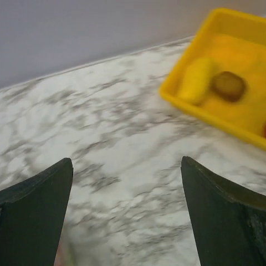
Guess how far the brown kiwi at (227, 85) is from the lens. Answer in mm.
Around 426 mm.
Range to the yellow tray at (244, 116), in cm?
Around 43.5 cm.
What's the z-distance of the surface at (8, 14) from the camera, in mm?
Around 463 mm.
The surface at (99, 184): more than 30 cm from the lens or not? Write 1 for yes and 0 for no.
1
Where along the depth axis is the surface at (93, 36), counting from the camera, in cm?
Around 53.7 cm.
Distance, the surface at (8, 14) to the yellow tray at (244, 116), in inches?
Around 21.3 in.
